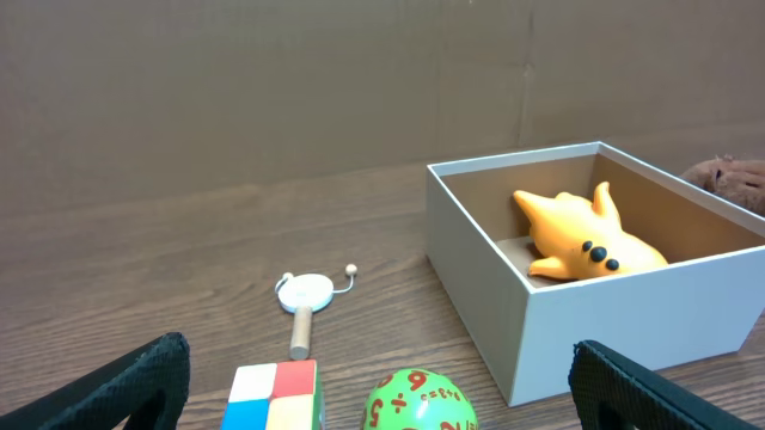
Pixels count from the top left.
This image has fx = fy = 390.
Q: Q: fingertip offset to the small colour cube in gripper frame? Give it in m. A rough figure will do. Answer in JSON. Count right and down and forward as positive.
A: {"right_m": -0.06, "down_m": 0.12, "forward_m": 0.08}
Q: Left or right: where is the wooden handle relative to the jaws? Answer in JSON.
A: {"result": "left"}
Q: Identify whether the tan suede-like soft toy is left or right of the gripper in the image. Answer in JSON.
A: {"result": "right"}
